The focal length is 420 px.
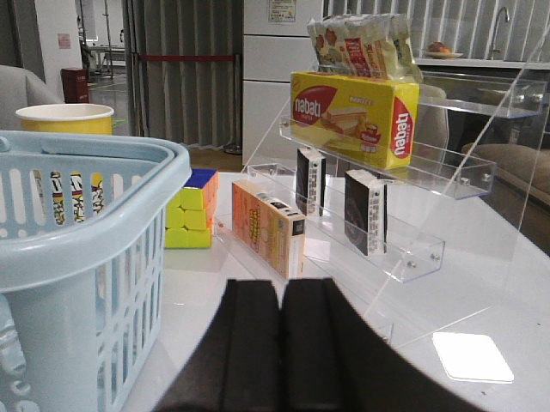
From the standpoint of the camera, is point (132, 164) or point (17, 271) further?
point (132, 164)

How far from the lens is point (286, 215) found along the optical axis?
1.591 feet

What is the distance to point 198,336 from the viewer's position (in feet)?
1.367

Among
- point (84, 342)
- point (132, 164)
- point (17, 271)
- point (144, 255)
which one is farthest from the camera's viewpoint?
point (132, 164)

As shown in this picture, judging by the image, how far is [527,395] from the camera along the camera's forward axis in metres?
0.361

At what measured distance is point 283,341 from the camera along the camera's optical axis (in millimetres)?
90

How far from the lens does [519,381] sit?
37.7 cm

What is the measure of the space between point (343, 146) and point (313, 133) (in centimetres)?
6.4

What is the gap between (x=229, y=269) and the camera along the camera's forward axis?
1.769 feet

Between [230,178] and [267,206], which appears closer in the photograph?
[267,206]

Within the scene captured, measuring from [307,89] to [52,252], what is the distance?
1.423 ft

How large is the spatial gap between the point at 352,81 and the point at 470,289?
28.7cm

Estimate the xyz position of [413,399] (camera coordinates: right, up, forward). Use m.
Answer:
(0.023, -0.033, 0.069)

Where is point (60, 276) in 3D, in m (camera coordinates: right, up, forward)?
(-0.098, -0.037, 0.197)

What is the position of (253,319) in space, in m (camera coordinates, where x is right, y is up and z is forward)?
(-0.004, -0.027, 0.093)

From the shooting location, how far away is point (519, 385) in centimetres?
37.1

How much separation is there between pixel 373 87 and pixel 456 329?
270mm

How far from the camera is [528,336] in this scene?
0.435 m

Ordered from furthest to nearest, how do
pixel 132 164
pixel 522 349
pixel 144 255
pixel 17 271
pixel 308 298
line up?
pixel 522 349
pixel 132 164
pixel 144 255
pixel 17 271
pixel 308 298

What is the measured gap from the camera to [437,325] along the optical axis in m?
0.448

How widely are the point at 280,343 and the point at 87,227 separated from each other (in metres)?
0.151

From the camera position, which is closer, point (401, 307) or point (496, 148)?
point (496, 148)

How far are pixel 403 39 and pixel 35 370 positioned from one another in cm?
46.5
